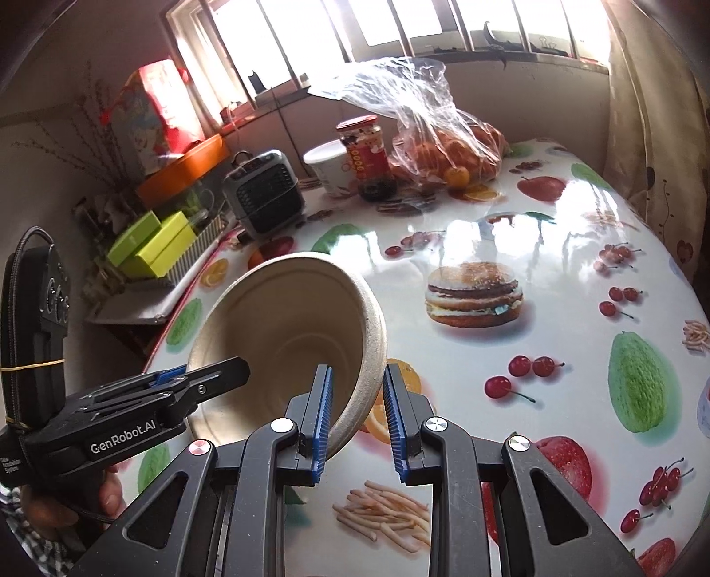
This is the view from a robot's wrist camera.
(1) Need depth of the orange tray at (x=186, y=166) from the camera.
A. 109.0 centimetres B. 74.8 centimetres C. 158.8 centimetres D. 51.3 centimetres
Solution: D
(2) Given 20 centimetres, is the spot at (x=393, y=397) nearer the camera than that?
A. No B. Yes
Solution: B
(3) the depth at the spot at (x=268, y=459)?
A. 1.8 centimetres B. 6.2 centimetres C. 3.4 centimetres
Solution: B
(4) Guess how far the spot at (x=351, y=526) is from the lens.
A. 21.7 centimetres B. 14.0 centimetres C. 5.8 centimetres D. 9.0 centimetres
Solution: B
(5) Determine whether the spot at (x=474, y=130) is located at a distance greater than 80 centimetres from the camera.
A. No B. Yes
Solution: A
